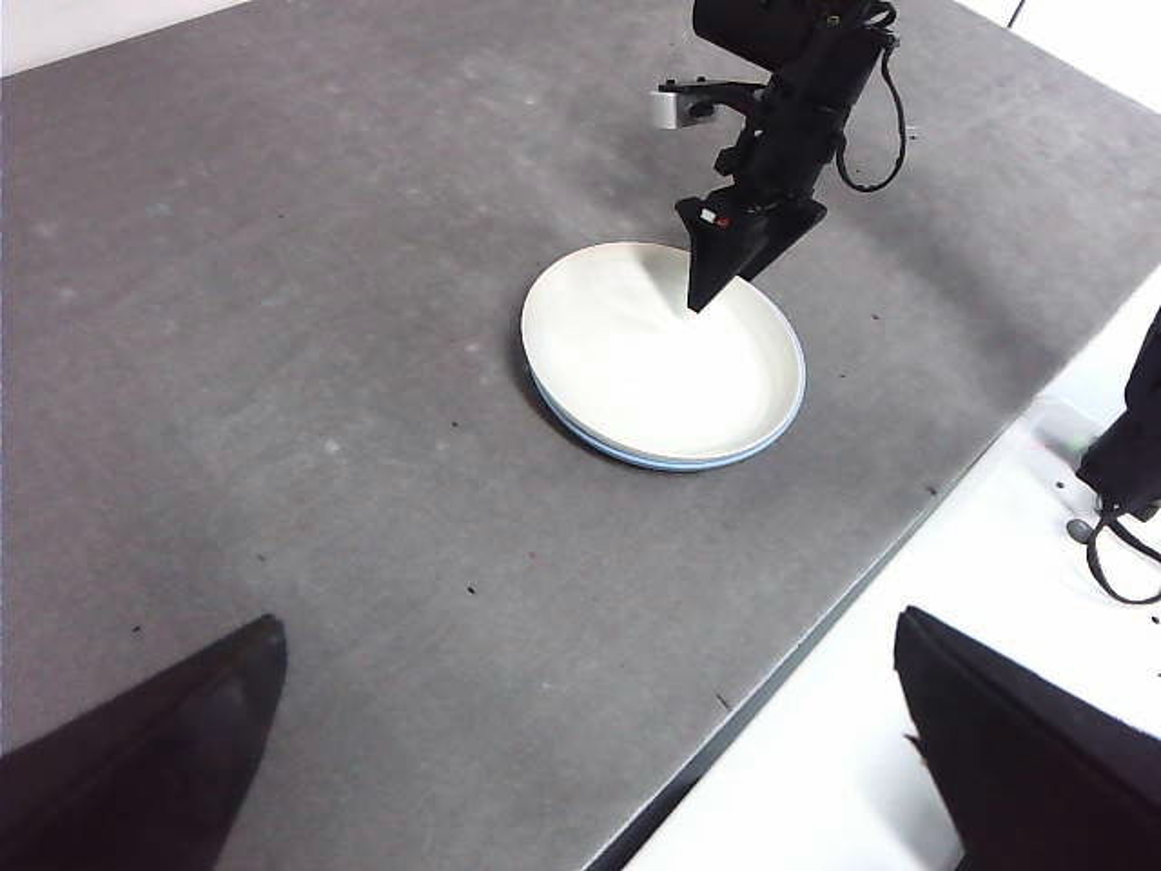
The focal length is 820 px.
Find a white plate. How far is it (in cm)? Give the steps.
Pixel: (663, 385)
Endpoints: (529, 296), (790, 422)
Apparent size = √((790 - 529)² + (422 - 296)²) = 290 px
Physical size ≈ 20.3 cm
Depth = focal length × physical size / apparent size = 820 × 20.3 / 290 = 57.4 cm
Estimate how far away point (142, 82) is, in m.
0.722
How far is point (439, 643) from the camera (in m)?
0.469
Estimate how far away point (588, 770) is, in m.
0.440
